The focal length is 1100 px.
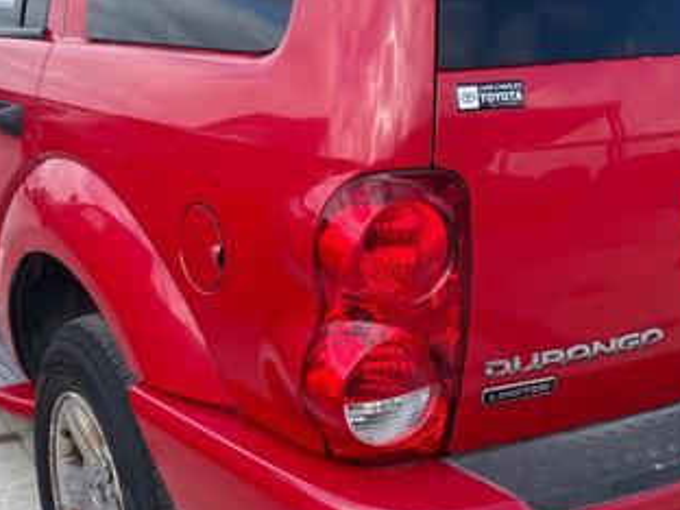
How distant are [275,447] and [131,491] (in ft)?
1.77

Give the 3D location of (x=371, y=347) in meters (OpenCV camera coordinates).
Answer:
(0.05, 0.15, 1.79)

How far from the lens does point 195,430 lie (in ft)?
6.80

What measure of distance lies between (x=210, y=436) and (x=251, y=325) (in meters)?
0.24

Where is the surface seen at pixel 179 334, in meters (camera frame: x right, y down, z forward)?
(-0.30, 0.15, 2.11)

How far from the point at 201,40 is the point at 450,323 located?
0.78 meters

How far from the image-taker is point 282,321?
1866 mm

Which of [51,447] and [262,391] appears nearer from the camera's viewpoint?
[262,391]

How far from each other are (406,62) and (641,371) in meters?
0.74

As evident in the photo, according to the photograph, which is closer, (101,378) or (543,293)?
(543,293)

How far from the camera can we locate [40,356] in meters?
3.12

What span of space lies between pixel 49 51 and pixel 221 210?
956mm

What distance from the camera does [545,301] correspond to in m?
1.86

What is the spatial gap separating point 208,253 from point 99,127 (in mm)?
531

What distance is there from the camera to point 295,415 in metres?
1.89

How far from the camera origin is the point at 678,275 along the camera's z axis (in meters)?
1.98

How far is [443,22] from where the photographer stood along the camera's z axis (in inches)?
69.7

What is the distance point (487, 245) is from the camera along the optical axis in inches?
70.7

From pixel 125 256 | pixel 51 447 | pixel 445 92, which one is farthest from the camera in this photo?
pixel 51 447

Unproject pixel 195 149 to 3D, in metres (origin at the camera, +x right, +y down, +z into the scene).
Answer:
(-0.27, -0.20, 2.04)

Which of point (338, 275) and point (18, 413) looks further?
point (18, 413)

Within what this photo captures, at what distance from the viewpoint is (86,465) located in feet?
8.83

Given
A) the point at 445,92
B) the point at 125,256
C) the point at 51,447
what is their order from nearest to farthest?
the point at 445,92
the point at 125,256
the point at 51,447
